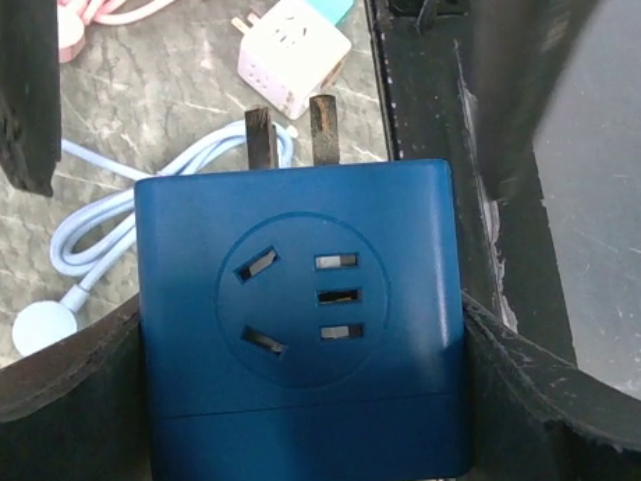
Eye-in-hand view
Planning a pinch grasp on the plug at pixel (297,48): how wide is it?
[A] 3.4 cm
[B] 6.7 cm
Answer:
B
